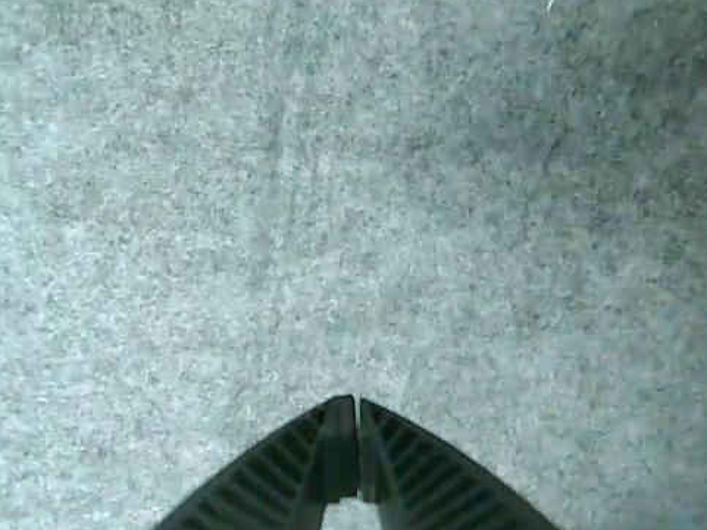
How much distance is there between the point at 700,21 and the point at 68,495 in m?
0.24

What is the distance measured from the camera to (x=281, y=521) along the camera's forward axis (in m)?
0.10

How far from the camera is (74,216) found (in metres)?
0.20

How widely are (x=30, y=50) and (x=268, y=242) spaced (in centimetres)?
8.2

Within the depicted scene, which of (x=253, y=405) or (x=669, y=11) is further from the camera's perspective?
(x=253, y=405)

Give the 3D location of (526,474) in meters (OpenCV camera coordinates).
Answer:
(0.055, 0.067, 0.206)

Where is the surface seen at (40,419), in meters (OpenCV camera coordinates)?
(-0.101, 0.050, 0.219)

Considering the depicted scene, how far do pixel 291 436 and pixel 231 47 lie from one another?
116 mm

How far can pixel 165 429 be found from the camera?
0.22 m

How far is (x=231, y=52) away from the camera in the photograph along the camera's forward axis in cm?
18.8

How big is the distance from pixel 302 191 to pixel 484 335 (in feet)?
0.23

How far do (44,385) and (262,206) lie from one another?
0.303 ft

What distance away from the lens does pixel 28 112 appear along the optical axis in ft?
0.64

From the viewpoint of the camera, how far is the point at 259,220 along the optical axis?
7.78 inches

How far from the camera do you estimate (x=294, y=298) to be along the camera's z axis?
0.662 ft

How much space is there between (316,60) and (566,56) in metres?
0.07

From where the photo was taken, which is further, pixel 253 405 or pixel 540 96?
pixel 253 405

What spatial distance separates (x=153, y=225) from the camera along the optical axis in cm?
20.1

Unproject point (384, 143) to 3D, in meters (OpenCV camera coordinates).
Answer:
(0.009, -0.034, 0.189)

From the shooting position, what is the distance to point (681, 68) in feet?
0.58

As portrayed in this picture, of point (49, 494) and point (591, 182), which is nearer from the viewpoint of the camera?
point (591, 182)
